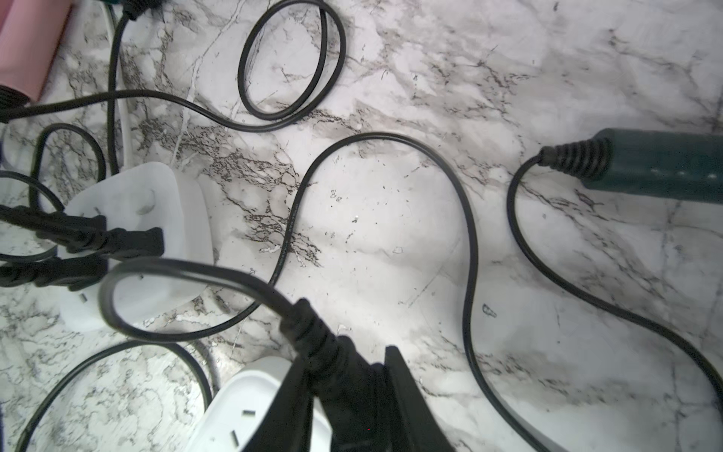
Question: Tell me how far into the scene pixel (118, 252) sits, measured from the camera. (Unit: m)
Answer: 0.145 m

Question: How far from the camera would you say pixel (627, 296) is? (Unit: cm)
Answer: 14.8 cm

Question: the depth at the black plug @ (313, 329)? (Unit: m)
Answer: 0.072 m

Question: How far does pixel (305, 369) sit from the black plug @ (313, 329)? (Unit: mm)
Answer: 16 mm

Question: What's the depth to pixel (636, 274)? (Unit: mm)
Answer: 149 mm

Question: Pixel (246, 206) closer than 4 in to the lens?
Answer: No

